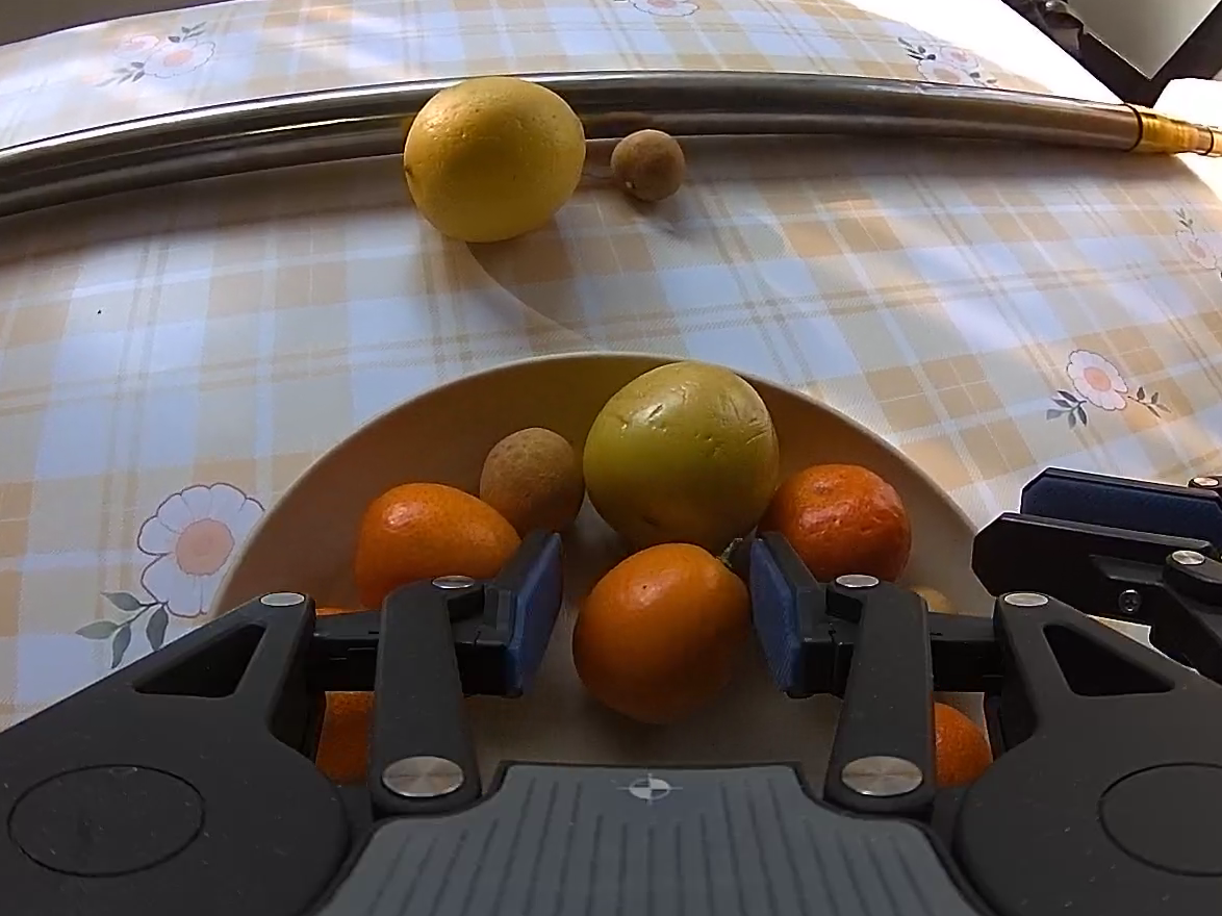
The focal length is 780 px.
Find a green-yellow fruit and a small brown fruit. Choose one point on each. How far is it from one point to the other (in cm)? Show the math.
Green-yellow fruit: at (683, 457), depth: about 17.2 cm
Small brown fruit: at (648, 166), depth: about 27.9 cm
Offset in the image plane: about 9.3 cm
Depth offset = 27.9 - 17.2 = 10.7 cm
Straight-line distance = sqrt(offset in the image plane^2 + depth offset^2) = sqrt(9.3^2 + 10.7^2) = 14.2 cm
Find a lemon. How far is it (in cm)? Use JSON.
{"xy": [495, 171], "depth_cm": 23.3}
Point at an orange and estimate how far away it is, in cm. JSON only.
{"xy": [662, 634], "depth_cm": 13.0}
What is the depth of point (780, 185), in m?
0.315
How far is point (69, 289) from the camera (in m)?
0.220
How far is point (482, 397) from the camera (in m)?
0.194
